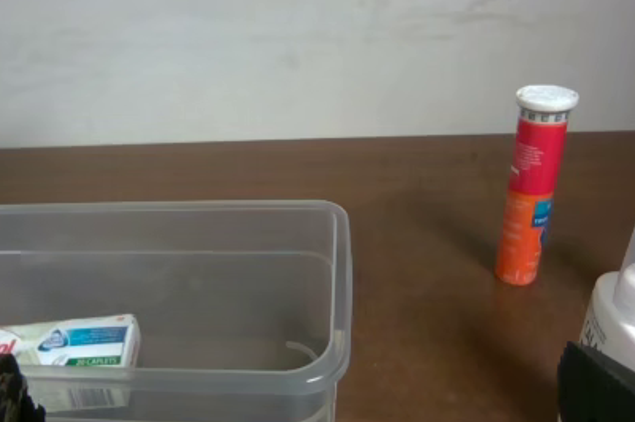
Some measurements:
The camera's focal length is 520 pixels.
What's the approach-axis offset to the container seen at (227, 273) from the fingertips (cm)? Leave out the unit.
19.9
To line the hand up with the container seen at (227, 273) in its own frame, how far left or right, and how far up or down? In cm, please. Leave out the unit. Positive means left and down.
(2.8, 10.7)
